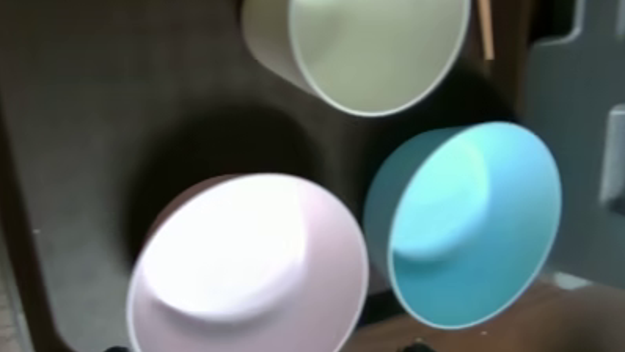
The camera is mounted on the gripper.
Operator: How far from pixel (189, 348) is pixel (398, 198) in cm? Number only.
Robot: 13
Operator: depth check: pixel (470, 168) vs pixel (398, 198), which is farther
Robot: pixel (470, 168)
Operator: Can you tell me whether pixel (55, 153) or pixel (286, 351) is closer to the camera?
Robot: pixel (55, 153)
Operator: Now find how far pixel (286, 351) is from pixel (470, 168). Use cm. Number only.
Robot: 16
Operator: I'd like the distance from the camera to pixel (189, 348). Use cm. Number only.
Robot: 26
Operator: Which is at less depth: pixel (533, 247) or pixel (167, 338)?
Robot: pixel (167, 338)
